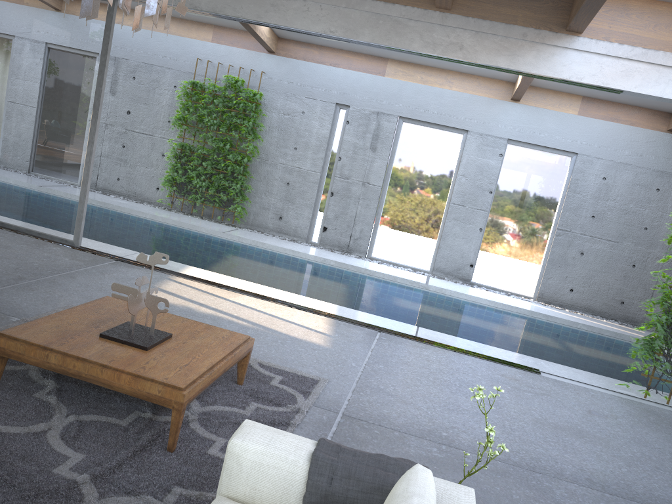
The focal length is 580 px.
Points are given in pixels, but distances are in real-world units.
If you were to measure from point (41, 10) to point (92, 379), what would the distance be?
509 centimetres

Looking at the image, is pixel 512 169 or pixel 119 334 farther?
pixel 512 169

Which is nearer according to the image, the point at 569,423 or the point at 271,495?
the point at 271,495

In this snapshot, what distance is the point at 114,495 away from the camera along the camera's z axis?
2.50m

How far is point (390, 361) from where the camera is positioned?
16.6 ft

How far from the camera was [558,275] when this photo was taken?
31.4 feet

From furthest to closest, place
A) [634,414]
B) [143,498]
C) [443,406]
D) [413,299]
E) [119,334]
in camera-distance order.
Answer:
[413,299], [634,414], [443,406], [119,334], [143,498]

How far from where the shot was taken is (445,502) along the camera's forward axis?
207 cm

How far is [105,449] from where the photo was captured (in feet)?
9.25

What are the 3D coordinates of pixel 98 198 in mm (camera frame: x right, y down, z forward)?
(-4137, -933, 10149)

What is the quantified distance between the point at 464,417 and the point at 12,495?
291 centimetres

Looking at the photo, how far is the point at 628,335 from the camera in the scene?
28.0 ft

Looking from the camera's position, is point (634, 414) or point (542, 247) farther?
point (542, 247)

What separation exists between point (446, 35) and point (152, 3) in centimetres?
371

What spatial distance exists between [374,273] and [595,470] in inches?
219

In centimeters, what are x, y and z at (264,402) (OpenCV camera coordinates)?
(-46, 96, 370)

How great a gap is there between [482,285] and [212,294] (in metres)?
5.44

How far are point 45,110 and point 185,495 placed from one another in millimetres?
5318

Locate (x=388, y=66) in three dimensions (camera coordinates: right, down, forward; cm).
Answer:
(89, -312, 978)

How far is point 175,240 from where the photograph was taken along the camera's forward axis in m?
8.43

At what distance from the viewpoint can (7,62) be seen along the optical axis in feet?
21.2

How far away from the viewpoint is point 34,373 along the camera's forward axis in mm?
3417

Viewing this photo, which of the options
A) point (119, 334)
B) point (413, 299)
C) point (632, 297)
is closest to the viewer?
point (119, 334)
